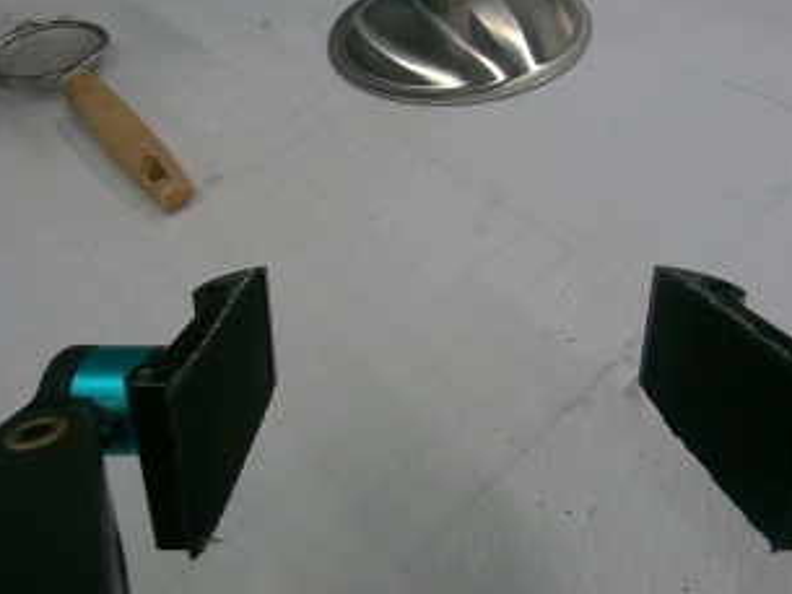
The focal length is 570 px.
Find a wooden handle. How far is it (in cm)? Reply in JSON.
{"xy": [131, 143], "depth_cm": 26.4}
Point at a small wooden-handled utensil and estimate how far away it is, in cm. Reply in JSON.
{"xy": [42, 58], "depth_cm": 36.3}
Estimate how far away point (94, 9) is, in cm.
40.2
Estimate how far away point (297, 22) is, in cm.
35.4
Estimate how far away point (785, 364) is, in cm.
7.0
